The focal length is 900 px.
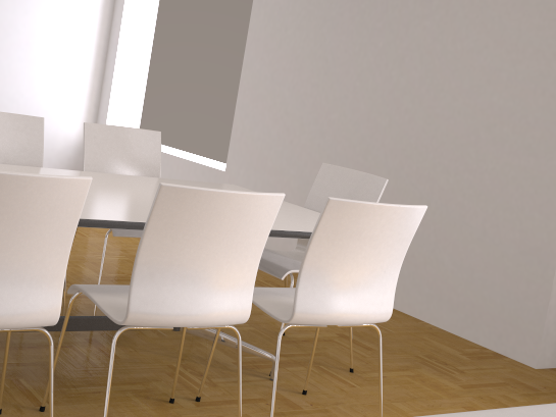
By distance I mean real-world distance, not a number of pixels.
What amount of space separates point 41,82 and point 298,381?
5921 millimetres

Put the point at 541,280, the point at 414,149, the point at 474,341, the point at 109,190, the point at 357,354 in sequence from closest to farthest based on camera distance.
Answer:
the point at 109,190 → the point at 357,354 → the point at 541,280 → the point at 474,341 → the point at 414,149

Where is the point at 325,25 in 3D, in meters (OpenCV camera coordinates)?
(0.35, -1.33, 6.60)

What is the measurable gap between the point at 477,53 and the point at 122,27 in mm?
4750

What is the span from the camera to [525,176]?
17.0 feet

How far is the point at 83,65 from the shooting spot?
928cm

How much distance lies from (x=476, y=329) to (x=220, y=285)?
9.20ft

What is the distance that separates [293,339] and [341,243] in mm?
1653

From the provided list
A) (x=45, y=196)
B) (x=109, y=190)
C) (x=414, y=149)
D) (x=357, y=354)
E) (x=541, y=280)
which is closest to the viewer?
(x=45, y=196)

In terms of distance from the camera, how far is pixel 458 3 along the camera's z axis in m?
5.63

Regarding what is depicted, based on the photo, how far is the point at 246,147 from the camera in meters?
7.31

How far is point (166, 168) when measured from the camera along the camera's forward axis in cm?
828

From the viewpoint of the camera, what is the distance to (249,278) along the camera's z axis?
10.0 ft

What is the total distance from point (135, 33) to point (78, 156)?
1.44 metres

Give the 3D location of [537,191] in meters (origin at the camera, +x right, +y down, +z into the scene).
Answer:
(1.41, -0.10, 5.13)

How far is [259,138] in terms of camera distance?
717cm

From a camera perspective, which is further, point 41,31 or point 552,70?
point 41,31

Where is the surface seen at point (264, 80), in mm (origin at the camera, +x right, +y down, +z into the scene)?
(-106, -1021, 7161)

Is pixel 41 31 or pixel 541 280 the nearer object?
pixel 541 280

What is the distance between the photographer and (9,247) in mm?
2489

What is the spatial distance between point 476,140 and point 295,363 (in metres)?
1.93

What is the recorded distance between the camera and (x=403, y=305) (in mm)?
5866
